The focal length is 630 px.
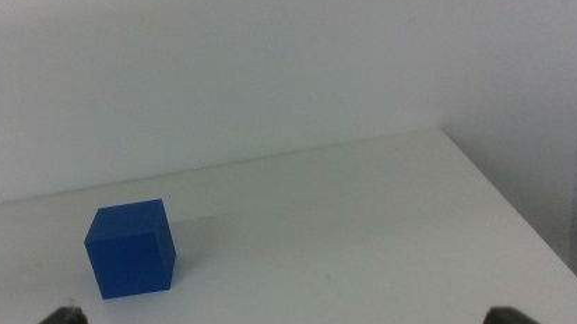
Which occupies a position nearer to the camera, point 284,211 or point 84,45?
point 284,211

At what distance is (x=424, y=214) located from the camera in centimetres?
52.5

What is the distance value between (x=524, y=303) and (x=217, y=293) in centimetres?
20.5

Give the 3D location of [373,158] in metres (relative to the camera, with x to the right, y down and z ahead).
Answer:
(0.084, -0.003, 0.633)

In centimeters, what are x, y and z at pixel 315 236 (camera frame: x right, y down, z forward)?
(2.1, 6.0, 50.9)

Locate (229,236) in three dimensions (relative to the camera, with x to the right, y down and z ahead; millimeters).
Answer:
(-49, 62, 523)

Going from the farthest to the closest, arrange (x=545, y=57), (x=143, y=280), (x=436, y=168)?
(x=545, y=57), (x=436, y=168), (x=143, y=280)

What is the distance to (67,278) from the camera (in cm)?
49.3

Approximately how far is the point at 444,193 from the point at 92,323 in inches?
12.17

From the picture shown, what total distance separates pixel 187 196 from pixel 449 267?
25.9cm

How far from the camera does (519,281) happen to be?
43.3 centimetres

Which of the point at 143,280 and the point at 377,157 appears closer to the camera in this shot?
the point at 143,280

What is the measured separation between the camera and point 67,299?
0.47m

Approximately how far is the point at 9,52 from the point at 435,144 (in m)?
0.42

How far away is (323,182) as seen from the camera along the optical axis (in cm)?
59.7

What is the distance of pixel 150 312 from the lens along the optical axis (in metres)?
0.44

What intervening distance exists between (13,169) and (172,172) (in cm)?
16.4

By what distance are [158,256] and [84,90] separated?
248 mm

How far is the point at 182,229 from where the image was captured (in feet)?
1.77

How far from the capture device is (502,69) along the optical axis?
661 mm

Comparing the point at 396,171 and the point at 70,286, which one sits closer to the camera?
the point at 70,286

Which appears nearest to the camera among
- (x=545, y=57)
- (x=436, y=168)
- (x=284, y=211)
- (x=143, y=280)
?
(x=143, y=280)

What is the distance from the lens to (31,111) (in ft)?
2.04
